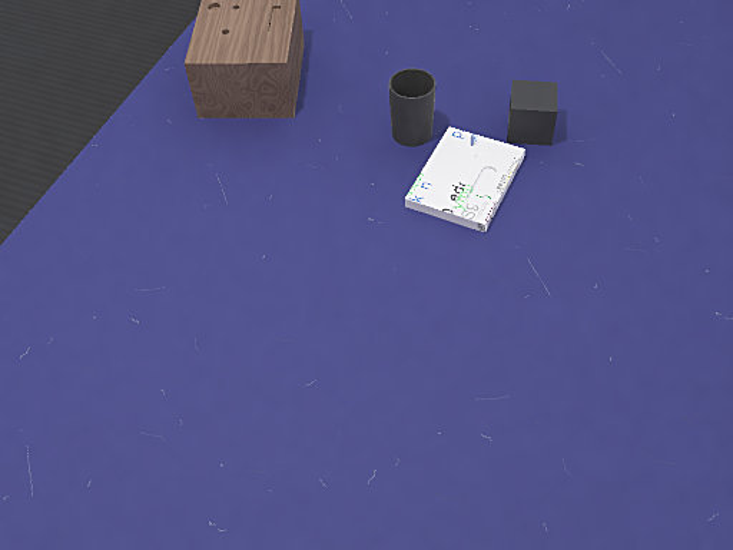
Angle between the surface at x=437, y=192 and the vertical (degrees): 90
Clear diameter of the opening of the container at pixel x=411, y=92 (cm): 4
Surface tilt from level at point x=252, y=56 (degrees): 3
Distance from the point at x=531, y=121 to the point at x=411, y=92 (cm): 13
